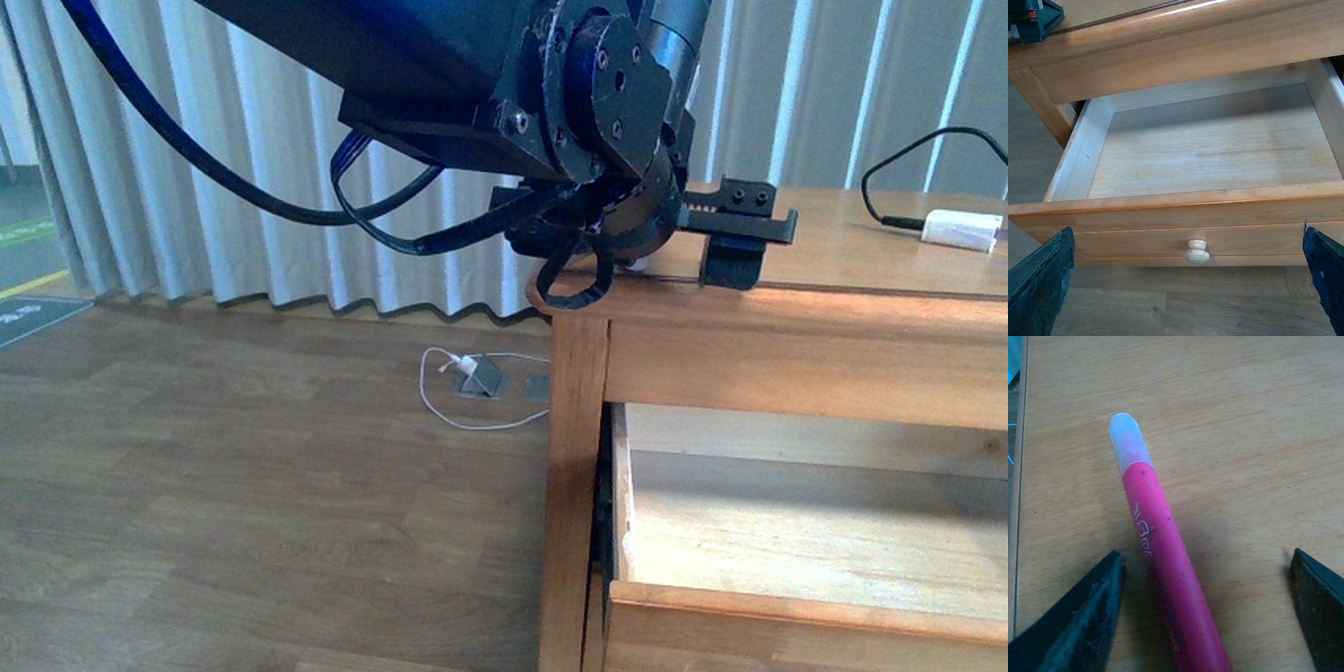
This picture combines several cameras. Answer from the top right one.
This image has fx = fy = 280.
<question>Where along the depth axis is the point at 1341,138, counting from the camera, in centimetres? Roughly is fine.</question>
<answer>33cm</answer>
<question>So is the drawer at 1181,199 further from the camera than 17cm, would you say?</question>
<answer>yes</answer>
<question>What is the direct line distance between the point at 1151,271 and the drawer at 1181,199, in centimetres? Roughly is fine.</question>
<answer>45cm</answer>
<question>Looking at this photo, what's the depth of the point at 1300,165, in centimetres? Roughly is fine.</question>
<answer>37cm</answer>
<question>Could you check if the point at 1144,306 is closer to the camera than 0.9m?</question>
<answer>yes</answer>
